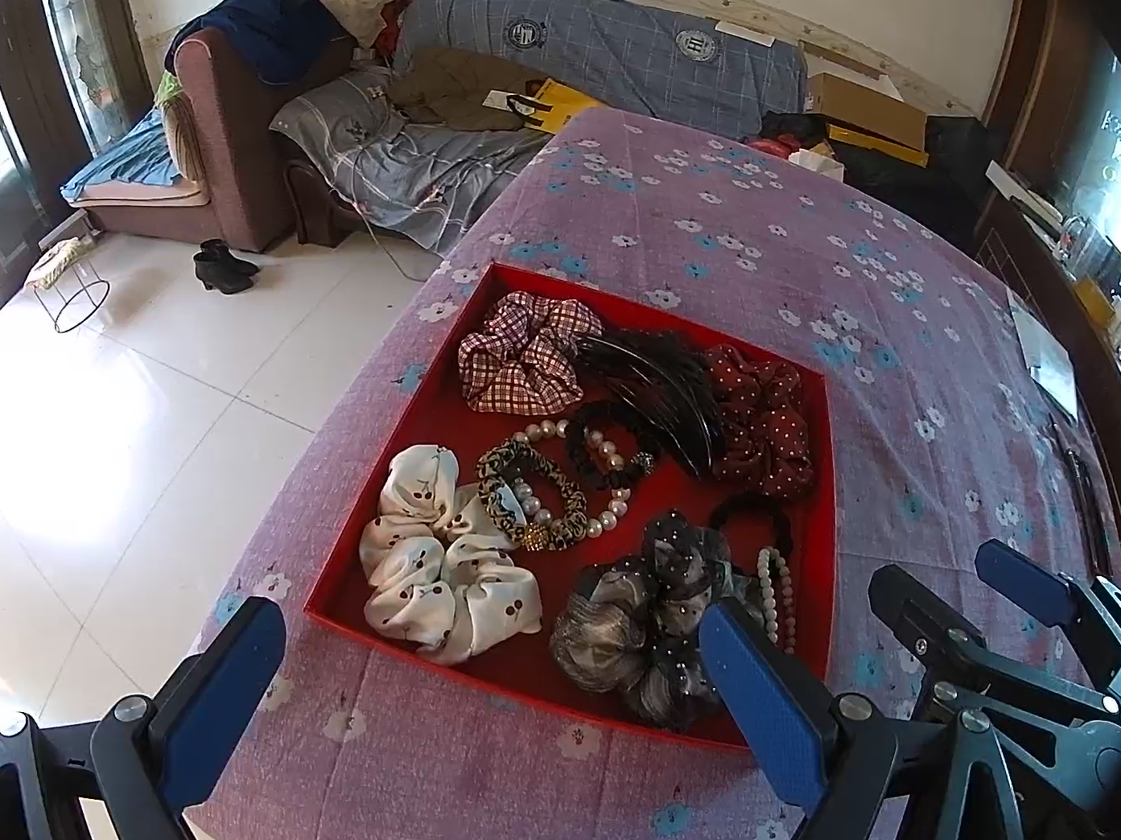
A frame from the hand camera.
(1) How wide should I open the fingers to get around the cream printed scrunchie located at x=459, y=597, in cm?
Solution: about 6.8 cm
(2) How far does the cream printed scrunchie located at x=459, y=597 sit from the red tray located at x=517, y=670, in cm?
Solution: about 4.2 cm
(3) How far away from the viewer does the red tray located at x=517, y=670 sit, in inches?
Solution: about 7.9 in
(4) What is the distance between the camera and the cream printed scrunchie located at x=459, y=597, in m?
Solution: about 0.201 m
